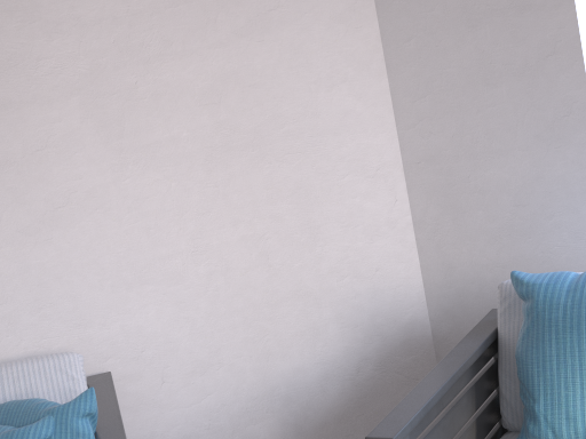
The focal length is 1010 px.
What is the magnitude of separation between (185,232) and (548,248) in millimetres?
1051

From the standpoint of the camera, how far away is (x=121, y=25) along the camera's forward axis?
2895 millimetres

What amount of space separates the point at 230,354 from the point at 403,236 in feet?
2.11

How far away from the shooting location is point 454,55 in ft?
9.75

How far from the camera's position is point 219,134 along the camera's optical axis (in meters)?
2.99

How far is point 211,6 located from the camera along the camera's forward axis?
2.95m

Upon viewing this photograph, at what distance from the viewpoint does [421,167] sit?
3103 mm

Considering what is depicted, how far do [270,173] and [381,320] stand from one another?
578 millimetres

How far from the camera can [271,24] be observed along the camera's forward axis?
9.84 feet

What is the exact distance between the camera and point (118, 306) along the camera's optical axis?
2968mm

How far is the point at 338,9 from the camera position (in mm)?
3039

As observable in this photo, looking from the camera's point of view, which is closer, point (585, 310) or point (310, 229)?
point (585, 310)

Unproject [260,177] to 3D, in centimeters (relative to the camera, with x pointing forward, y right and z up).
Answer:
(303, -10, 13)

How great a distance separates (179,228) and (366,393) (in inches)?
30.9

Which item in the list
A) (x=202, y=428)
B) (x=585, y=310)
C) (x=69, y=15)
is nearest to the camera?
(x=585, y=310)

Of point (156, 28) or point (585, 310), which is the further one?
point (156, 28)

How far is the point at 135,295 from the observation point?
9.77 feet

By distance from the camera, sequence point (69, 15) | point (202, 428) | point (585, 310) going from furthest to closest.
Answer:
point (202, 428)
point (69, 15)
point (585, 310)

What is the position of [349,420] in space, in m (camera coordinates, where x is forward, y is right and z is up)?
(3.17, 0.17, -0.62)

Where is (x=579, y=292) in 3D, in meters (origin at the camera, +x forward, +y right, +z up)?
(2.42, 0.67, -0.17)

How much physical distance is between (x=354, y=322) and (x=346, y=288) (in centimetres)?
11

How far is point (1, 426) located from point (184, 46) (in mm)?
1189
